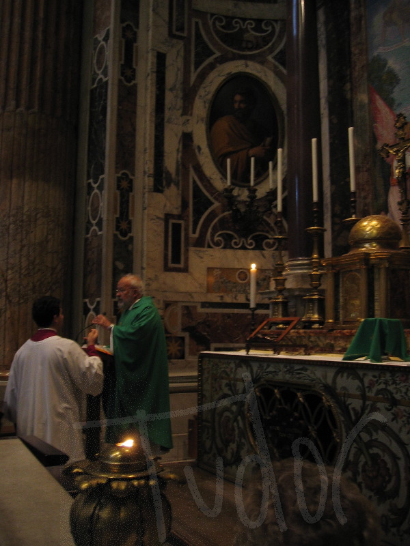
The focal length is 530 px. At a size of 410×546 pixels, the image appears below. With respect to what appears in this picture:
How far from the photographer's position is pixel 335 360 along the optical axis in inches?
136

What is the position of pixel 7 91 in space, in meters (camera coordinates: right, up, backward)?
(-2.40, 2.22, -6.47)

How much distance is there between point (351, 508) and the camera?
34.7 inches

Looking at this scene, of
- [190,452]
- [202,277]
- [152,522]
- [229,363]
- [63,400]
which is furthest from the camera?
[202,277]

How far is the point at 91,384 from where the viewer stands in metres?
3.42

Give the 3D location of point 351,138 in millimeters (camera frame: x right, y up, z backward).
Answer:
(1183, 1083, -4285)

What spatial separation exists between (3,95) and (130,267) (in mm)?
2609

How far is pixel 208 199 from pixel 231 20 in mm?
2593

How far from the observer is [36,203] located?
6426 mm

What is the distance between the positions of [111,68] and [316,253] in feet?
12.3

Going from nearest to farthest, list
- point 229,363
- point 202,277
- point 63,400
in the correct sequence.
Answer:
1. point 63,400
2. point 229,363
3. point 202,277

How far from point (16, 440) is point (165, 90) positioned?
17.8ft

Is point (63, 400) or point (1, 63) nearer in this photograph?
point (63, 400)

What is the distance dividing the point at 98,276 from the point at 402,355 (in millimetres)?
4004

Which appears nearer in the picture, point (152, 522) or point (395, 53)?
point (152, 522)

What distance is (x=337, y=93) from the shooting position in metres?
6.55

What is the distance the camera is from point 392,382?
2900 millimetres

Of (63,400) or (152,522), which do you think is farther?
(63,400)

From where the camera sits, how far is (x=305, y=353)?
4.13 metres

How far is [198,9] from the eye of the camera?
7.18 m

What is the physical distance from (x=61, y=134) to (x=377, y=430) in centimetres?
542

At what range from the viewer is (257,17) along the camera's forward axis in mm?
7465

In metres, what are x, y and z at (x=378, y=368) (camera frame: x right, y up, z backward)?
(0.98, -0.54, -3.00)
